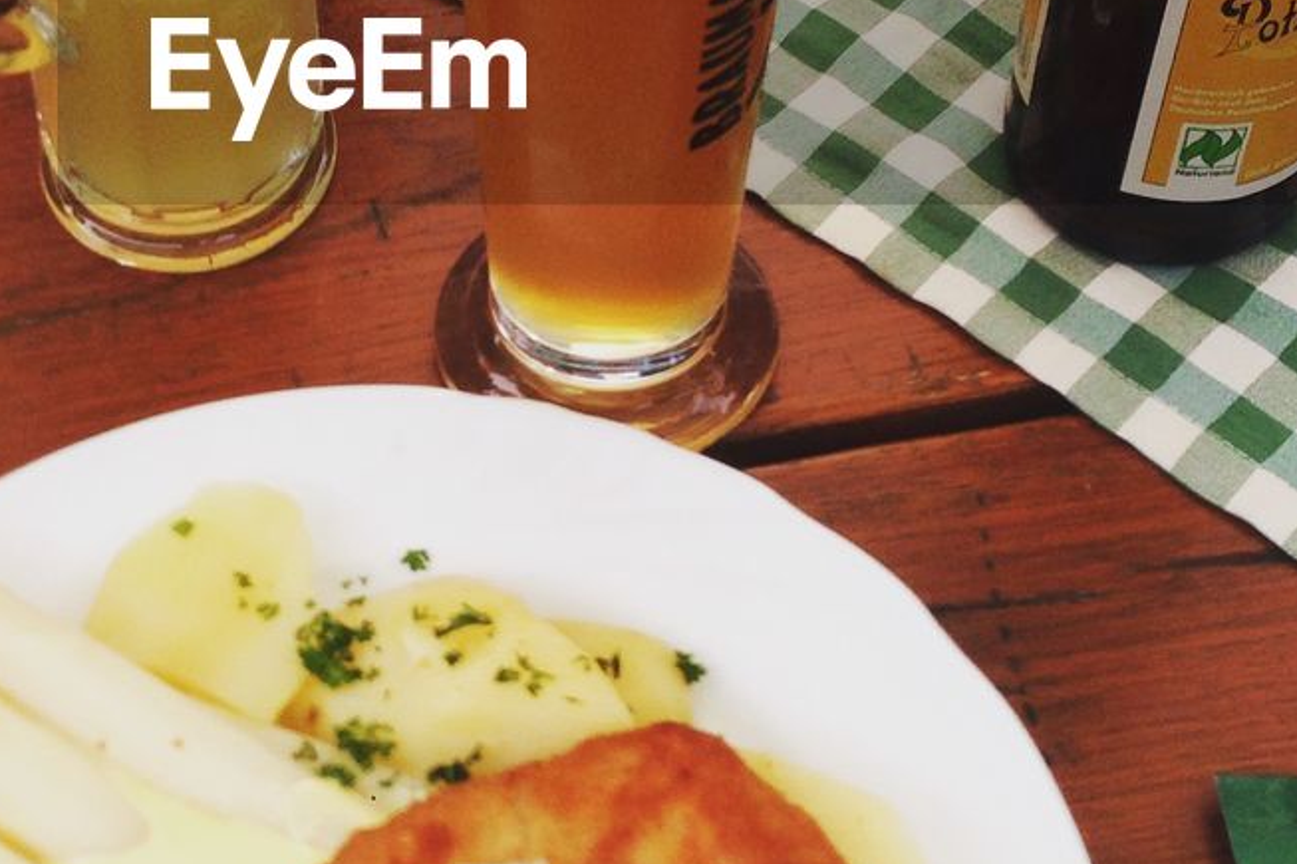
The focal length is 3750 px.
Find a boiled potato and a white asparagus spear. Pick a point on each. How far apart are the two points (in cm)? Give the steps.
Boiled potato: at (447, 682), depth ≈ 67.4 cm
White asparagus spear: at (86, 688), depth ≈ 66.5 cm
Gap in the image plane ≈ 6.4 cm
Depth gap = 67.4 - 66.5 = 0.9 cm
Straight-line distance = √(gap in the image plane² + depth gap²) = √(6.4² + 0.9²) = 6.5 cm
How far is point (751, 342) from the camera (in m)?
0.778
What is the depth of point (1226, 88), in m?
0.740
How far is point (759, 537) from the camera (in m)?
0.694
